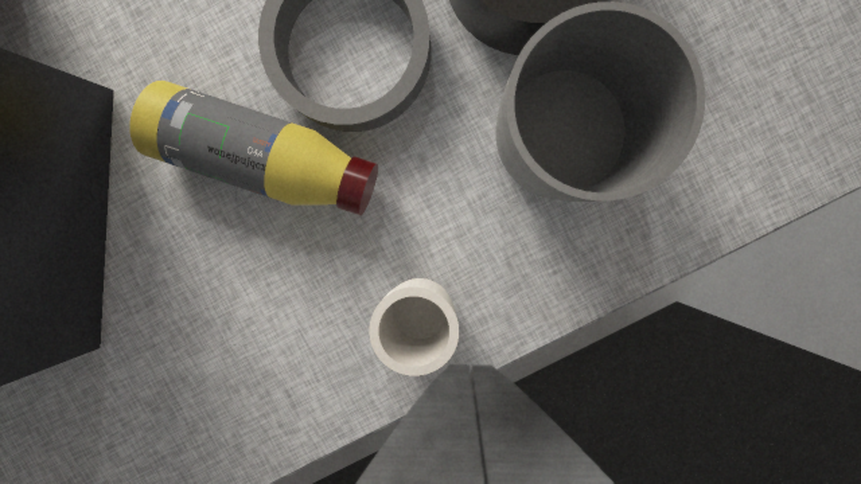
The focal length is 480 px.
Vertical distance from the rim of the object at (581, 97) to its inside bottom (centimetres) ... 7.5 centimeters
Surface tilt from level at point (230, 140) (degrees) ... 4 degrees
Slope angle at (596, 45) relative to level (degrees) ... 88 degrees
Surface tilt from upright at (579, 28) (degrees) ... 1 degree
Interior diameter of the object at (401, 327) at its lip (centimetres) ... 3.6 centimeters
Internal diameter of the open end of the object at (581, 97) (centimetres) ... 7.6 centimeters
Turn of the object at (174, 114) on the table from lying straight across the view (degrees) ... 18 degrees
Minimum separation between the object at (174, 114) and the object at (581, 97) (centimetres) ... 6.7 centimeters
